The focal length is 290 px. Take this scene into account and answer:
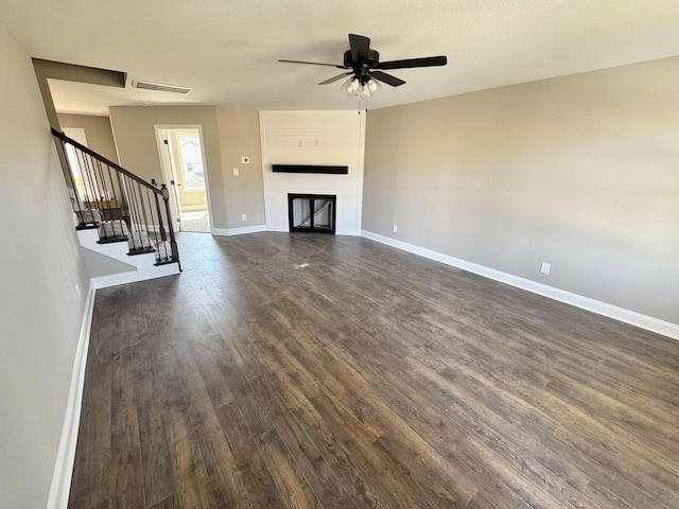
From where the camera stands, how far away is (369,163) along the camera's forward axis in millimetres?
5664

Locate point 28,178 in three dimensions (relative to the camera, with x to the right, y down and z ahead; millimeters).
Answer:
(-2215, -540, 2031)

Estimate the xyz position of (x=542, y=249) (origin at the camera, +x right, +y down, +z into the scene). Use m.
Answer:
(2.54, -0.06, 3.56)

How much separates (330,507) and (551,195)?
12.4ft

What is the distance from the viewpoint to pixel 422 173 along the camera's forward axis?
4.75 m

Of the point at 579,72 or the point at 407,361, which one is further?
the point at 579,72

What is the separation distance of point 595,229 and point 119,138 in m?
7.50

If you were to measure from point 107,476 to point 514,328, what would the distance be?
11.0ft

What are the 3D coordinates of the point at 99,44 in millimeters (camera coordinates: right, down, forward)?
(-2058, -1803, 2445)

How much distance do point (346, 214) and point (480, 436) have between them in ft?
15.9

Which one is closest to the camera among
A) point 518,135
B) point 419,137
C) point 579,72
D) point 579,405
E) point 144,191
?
point 579,405

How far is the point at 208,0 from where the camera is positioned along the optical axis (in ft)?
5.77

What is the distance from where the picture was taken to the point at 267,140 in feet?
19.2

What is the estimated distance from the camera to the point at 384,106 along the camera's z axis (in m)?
5.02

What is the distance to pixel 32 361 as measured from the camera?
145 centimetres

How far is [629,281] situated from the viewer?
117 inches

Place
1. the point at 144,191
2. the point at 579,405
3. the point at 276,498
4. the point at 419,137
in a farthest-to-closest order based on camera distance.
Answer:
the point at 144,191
the point at 419,137
the point at 579,405
the point at 276,498

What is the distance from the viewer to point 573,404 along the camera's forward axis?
2033mm

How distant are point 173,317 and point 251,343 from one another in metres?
1.02

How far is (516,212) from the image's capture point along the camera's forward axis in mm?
3734

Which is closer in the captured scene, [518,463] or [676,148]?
[518,463]

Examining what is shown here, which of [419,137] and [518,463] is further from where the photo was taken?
[419,137]

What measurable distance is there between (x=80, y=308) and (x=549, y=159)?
5.19 m
